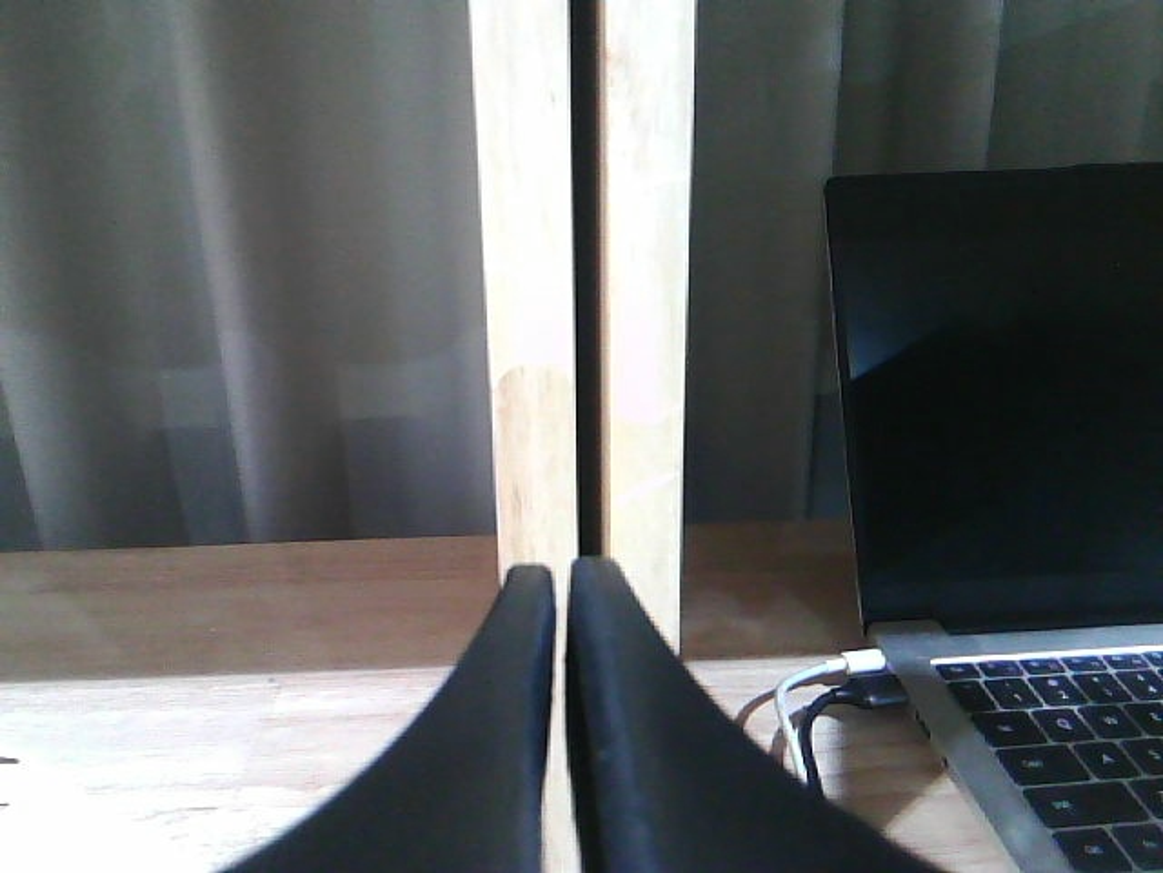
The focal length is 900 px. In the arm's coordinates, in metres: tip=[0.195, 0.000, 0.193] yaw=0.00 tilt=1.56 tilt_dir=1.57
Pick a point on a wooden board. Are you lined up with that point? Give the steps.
Wooden board: pixel (220, 728)
Going straight down, the gripper lands: below the picture
Error right in the picture ~ -0.147 m
Error up in the picture ~ 0.203 m
Picture right, in the arm's axes = (cos(yaw), sin(yaw)) = (cos(0.00), sin(0.00)) = (1.000, 0.000)
Picture up, in the arm's axes = (-sin(yaw), cos(yaw)) = (0.000, 1.000)
Move = error right * picture right + error up * picture up = -0.147 * (1.000, 0.000) + 0.203 * (0.000, 1.000) = (-0.147, 0.203) m
Goal = tip + move = (0.195, 0.000) + (-0.147, 0.203) = (0.048, 0.203) m
Length of the move = sqrt((-0.147)**2 + 0.203**2) = 0.251 m
Lined up (within 0.02 m)? 0.251 >= 0.02, so no
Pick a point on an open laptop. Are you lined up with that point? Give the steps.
Open laptop: pixel (998, 439)
Going straight down, the gripper lands: below the picture
Error right in the picture ~ 0.208 m
Error up in the picture ~ 0.285 m
Picture right, in the arm's axes = (cos(yaw), sin(yaw)) = (cos(0.00), sin(0.00)) = (1.000, 0.000)
Picture up, in the arm's axes = (-sin(yaw), cos(yaw)) = (0.000, 1.000)
Move = error right * picture right + error up * picture up = 0.208 * (1.000, 0.000) + 0.285 * (0.000, 1.000) = (0.208, 0.285) m
Goal = tip + move = (0.195, 0.000) + (0.208, 0.285) = (0.403, 0.285) m
Length of the move = sqrt(0.208**2 + 0.285**2) = 0.353 m
Lined up (within 0.02 m)? 0.353 >= 0.02, so no
